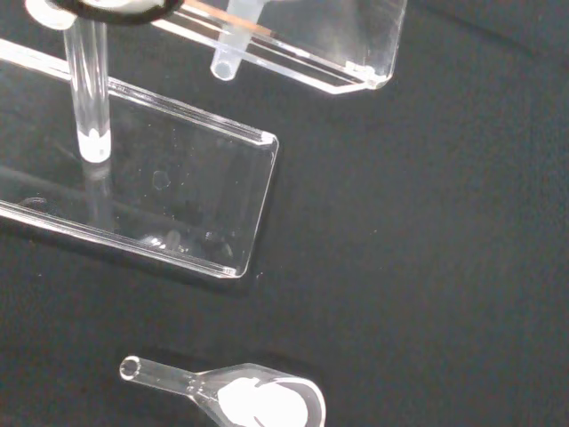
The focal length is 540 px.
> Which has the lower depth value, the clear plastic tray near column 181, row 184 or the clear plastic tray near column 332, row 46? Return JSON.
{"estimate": "clear plastic tray near column 332, row 46"}
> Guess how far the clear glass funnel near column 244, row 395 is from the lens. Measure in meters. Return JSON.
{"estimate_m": 0.284}
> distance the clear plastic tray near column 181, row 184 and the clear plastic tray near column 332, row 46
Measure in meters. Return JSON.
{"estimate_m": 0.189}
